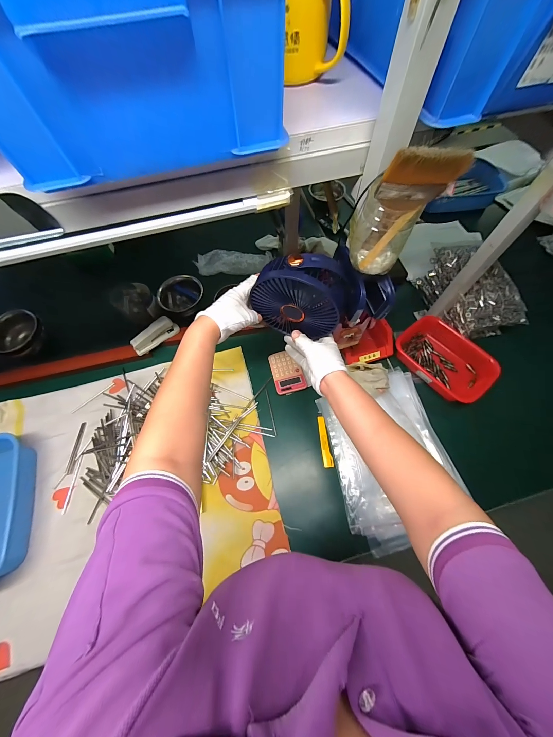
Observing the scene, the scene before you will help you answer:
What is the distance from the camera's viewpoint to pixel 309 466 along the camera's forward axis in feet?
1.90

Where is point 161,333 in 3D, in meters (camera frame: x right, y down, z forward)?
(-0.306, -0.093, 0.689)

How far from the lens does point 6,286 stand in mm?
696

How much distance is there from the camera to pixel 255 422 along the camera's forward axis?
0.63 m

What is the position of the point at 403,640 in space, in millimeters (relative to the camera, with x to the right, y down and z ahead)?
(99, 212, 203)

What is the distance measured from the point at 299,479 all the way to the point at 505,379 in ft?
3.52

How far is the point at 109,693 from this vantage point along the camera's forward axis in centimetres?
13.5

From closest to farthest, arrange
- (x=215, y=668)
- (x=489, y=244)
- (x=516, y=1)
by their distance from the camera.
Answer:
1. (x=215, y=668)
2. (x=516, y=1)
3. (x=489, y=244)

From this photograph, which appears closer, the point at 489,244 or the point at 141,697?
the point at 141,697

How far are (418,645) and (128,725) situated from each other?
0.645ft

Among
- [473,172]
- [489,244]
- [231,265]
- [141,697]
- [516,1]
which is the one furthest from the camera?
[473,172]

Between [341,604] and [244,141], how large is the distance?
1.448ft

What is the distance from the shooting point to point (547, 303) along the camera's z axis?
0.95 meters

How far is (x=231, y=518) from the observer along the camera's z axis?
1.773ft

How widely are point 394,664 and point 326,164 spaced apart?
476 millimetres

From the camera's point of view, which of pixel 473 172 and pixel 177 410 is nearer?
pixel 177 410

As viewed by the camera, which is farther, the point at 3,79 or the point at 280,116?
the point at 280,116

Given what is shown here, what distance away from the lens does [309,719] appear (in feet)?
0.50

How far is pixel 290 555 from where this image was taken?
0.986 feet

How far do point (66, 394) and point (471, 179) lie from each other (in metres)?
1.52

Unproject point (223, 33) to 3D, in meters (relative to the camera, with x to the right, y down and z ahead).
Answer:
(-0.037, -0.234, 0.181)

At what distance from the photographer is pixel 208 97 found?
0.698 feet

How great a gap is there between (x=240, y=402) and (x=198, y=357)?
325 mm
